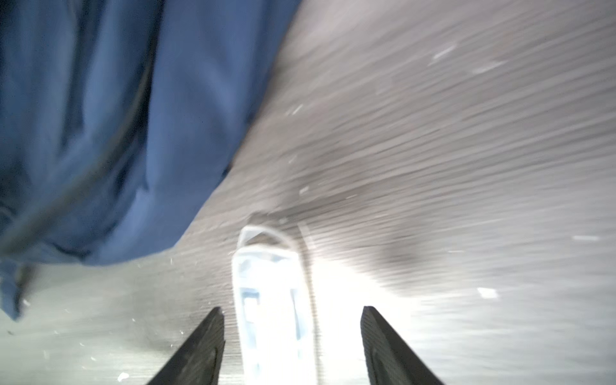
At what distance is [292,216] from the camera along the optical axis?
0.129 m

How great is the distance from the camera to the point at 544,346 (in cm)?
10.2

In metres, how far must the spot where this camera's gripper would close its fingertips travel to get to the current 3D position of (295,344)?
0.062

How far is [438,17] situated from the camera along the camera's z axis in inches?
3.65

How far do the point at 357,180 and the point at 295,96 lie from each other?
5.4 centimetres

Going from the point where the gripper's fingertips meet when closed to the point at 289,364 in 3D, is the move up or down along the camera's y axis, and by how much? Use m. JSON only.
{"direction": "down", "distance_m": 0.057}

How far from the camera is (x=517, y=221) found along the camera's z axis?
97 mm

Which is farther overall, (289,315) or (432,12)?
(289,315)

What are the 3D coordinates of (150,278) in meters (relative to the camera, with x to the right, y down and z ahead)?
(-0.121, 0.065, 0.176)

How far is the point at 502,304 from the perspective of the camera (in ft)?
0.341

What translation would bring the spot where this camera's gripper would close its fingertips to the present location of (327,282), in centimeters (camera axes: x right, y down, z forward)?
(1.6, -0.1, 3.4)

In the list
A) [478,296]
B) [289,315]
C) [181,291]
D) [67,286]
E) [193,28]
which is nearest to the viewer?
[193,28]

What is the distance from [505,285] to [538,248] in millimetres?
21

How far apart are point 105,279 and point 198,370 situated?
197mm

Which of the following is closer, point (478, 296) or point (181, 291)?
point (478, 296)

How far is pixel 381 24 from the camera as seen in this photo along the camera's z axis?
99 millimetres

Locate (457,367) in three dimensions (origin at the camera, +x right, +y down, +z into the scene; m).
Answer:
(0.085, 0.087, 0.115)

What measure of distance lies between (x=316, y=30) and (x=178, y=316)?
0.210m

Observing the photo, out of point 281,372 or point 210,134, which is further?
point 281,372

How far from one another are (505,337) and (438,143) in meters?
0.095

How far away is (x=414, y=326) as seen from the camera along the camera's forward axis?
4.65 inches

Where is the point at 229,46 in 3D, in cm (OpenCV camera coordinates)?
(-2.7, -5.4, 8.4)

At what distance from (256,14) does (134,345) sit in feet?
0.862

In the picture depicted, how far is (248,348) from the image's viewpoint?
0.155m

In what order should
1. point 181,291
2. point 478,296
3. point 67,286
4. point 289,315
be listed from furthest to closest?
point 67,286, point 181,291, point 289,315, point 478,296

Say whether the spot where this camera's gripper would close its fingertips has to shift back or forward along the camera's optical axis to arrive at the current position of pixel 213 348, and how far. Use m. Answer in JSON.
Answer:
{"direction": "back", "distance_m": 0.023}

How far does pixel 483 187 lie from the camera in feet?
0.323
